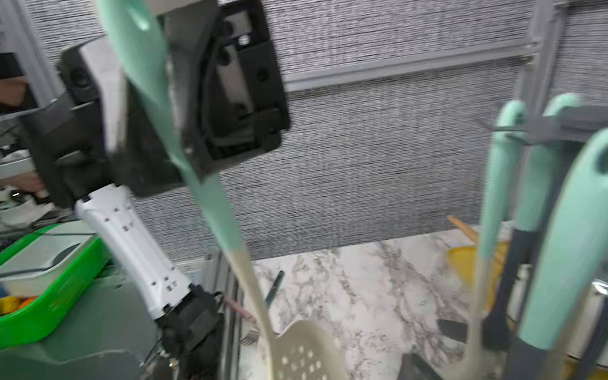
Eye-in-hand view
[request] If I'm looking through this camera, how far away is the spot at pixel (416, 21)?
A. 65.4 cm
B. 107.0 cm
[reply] A
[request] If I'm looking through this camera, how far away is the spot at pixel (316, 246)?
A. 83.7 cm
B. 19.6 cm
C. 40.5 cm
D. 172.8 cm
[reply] A
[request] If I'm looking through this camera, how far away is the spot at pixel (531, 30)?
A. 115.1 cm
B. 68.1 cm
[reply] B
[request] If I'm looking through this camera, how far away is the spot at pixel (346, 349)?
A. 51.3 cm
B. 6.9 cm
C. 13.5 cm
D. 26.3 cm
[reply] A
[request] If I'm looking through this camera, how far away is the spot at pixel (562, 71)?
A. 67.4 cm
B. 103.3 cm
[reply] A
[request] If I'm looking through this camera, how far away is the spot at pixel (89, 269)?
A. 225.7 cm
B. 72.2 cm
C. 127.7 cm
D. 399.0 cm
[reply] B
